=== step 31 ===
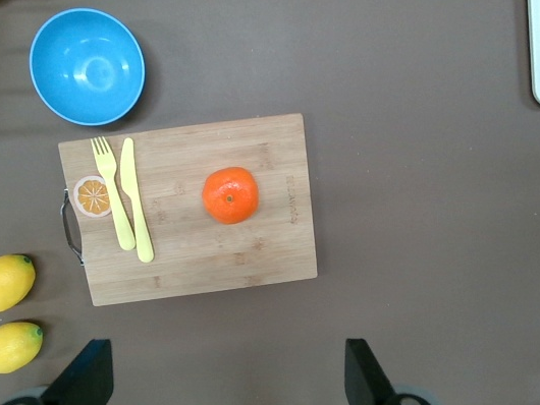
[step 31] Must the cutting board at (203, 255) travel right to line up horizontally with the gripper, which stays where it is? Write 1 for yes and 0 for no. 1
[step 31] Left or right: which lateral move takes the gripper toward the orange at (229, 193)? left
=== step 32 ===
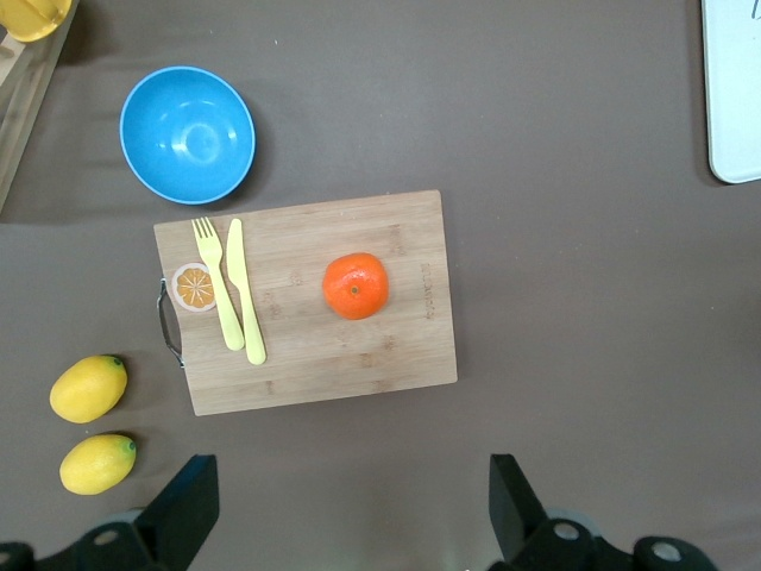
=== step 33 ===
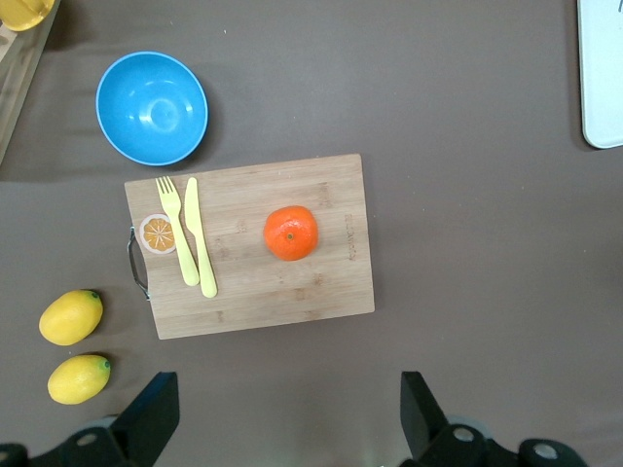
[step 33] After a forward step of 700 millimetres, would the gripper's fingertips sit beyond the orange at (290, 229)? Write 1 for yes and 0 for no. 1
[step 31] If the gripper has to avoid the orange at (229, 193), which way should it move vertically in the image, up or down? down
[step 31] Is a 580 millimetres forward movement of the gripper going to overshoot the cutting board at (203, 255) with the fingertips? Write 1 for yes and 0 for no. 1
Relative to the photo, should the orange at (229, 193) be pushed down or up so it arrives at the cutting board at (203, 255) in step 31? down
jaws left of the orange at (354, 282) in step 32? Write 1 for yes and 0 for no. 0
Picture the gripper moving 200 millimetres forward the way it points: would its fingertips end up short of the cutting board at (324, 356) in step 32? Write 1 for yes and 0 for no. 1
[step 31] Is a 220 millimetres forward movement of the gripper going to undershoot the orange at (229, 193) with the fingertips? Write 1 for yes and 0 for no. 1
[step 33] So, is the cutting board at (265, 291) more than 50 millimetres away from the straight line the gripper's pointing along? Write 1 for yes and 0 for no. 1
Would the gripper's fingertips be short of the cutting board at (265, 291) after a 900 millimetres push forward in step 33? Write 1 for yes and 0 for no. 0
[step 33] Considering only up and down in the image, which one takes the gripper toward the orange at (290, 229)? up
